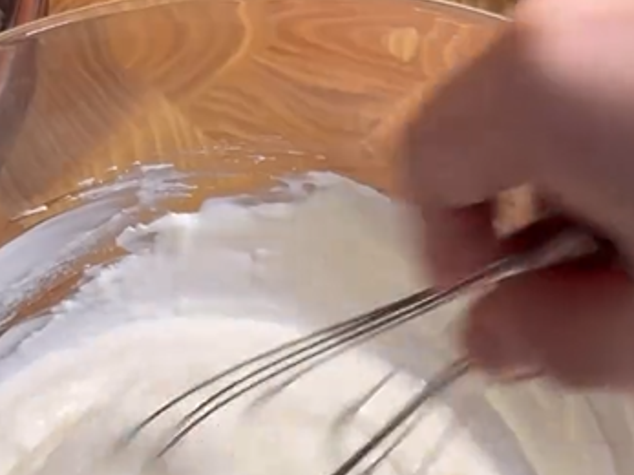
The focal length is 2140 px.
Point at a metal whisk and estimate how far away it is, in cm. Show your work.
Pixel: (357, 333)
Edges: (163, 453), (591, 234)
Size in the image = √((591 − 163)² + (453 − 234)²) = 481 px
Real size ≈ 11.1 cm
Depth = focal length × real size ÷ size in the image = 2140 × 11.1 ÷ 481 = 49.4 cm
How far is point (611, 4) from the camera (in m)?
0.38
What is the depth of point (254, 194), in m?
0.54
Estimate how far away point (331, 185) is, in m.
0.53
